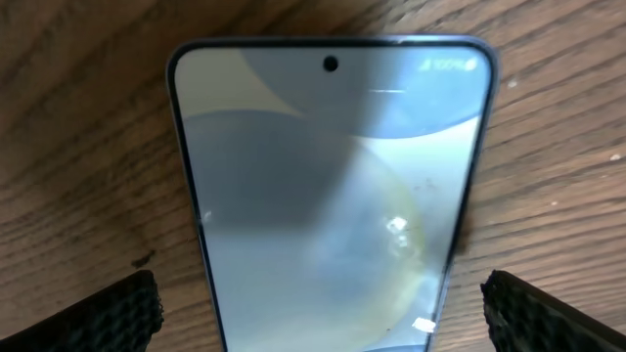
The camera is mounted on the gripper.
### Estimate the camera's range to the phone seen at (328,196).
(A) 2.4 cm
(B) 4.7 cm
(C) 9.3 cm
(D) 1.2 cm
C

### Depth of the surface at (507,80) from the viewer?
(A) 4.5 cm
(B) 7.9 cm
B

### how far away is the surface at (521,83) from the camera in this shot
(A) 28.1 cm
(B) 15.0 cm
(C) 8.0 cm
C

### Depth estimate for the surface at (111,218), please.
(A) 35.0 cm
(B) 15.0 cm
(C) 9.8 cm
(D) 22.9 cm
C

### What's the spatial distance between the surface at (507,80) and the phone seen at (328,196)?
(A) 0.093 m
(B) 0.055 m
B

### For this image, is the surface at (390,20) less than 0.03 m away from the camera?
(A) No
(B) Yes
A

